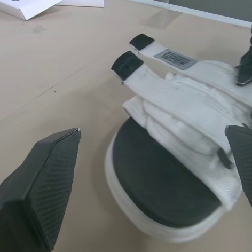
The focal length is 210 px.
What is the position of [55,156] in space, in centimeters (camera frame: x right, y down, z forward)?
(-2.4, 1.0, 7.3)

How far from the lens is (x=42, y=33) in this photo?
0.403 m

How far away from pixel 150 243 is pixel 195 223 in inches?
1.17

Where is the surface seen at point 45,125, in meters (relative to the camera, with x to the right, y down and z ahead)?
(-0.080, 0.000, 0.212)

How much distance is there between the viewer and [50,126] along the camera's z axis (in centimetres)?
21.2

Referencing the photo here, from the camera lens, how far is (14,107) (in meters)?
0.232

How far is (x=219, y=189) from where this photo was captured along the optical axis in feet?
0.403

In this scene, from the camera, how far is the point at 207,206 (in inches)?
4.95

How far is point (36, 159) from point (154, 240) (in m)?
0.095

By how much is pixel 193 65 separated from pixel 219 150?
0.256 ft

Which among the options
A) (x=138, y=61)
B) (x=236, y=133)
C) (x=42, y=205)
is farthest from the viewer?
(x=138, y=61)

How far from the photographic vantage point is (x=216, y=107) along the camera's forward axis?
145 mm

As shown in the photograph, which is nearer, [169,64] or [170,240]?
[170,240]

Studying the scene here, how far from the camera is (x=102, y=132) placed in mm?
205

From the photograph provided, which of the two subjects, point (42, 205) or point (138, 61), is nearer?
point (42, 205)

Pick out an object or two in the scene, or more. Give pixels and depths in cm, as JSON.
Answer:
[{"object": "sandal", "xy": [178, 174], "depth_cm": 13.7}]

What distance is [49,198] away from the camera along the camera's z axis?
0.224 feet
